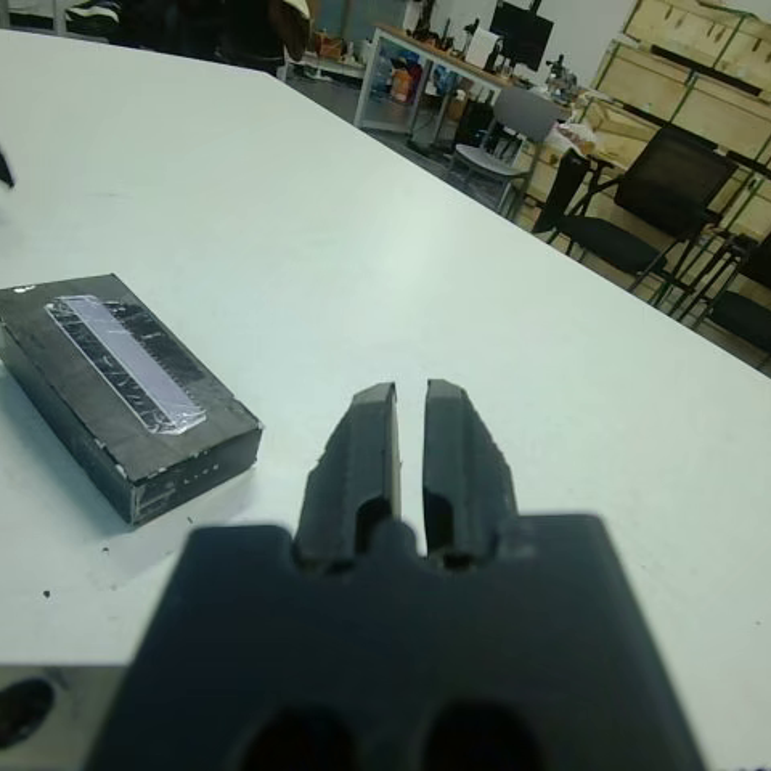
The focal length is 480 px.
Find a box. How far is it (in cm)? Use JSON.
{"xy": [119, 395], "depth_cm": 18.8}
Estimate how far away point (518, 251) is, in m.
0.559
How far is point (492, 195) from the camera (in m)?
2.809
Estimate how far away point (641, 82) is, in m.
2.533
